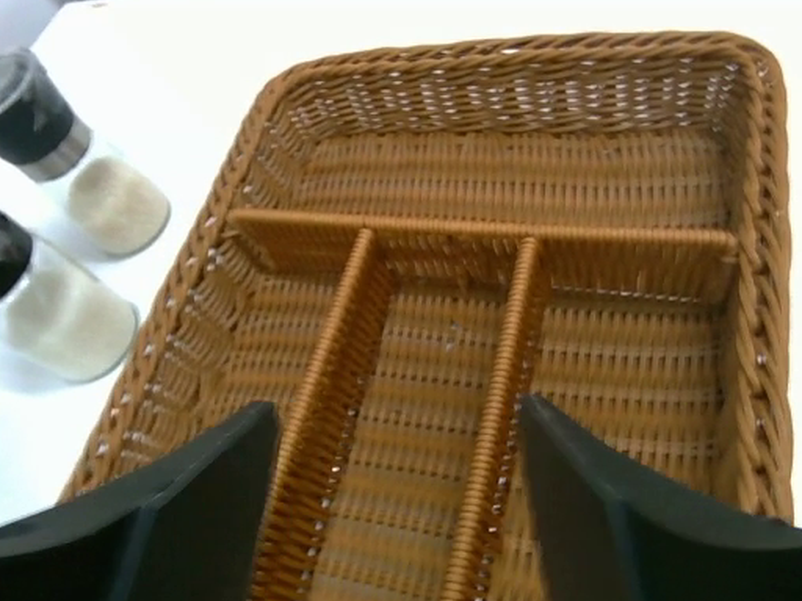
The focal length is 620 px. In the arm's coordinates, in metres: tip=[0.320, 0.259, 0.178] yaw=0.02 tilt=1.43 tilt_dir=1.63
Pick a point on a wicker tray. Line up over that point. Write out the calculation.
Wicker tray: pixel (440, 232)
Spot straight below the gripper: (483, 521)
Offset right in the picture ~ -0.009 m
Offset up in the picture ~ 0.135 m
Picture right, in the arm's axes = (cos(yaw), sin(yaw)) = (cos(0.02), sin(0.02)) = (1.000, 0.020)
Picture up, in the arm's axes = (-sin(yaw), cos(yaw)) = (-0.020, 1.000)
Move = offset right * picture right + offset up * picture up = -0.009 * (1.000, 0.020) + 0.135 * (-0.020, 1.000) = (-0.012, 0.135) m
Target = tip + move = (0.320, 0.259) + (-0.012, 0.135) = (0.308, 0.394) m
Distance to move = sqrt((-0.012)**2 + 0.135**2) = 0.136 m
Lined up before moving (within 0.02 m)? 0.136 >= 0.02, so no
